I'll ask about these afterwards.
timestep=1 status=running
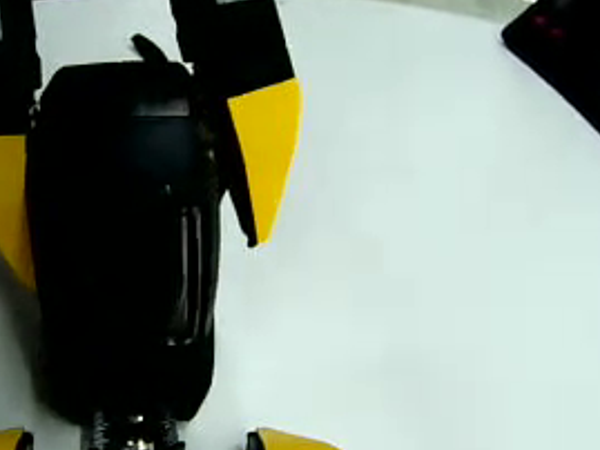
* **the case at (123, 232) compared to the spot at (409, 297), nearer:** the case at (123, 232)
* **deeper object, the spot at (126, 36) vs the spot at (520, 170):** the spot at (126, 36)
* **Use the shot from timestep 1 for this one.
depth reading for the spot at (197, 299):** 11.2 cm
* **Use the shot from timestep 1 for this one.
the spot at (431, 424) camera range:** 15.5 cm
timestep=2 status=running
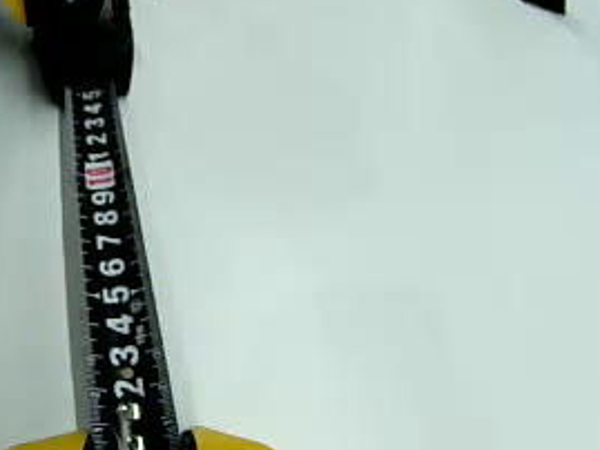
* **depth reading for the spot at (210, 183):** 18.3 cm
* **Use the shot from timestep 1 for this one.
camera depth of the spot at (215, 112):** 12.0 cm
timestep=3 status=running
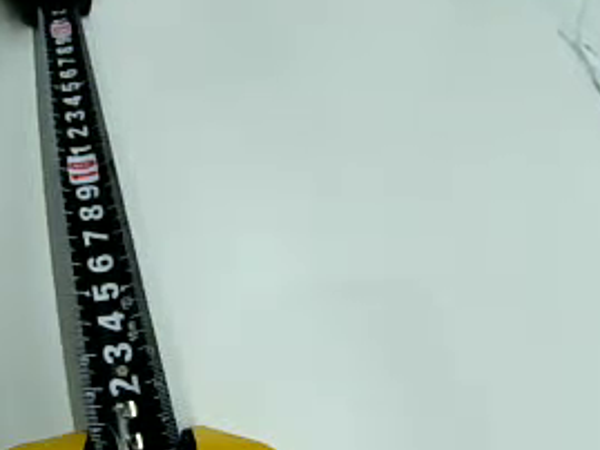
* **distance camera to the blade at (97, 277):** 13.5 cm
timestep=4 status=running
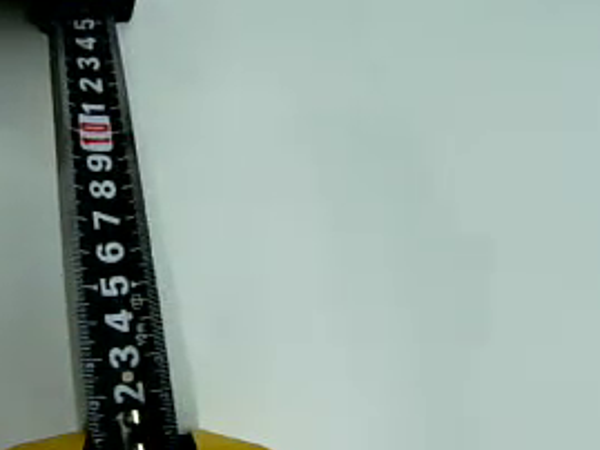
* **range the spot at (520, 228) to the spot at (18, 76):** 20.7 cm
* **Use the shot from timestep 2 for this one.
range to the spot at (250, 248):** 17.0 cm
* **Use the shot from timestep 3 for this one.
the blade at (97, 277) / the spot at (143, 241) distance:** 2.6 cm
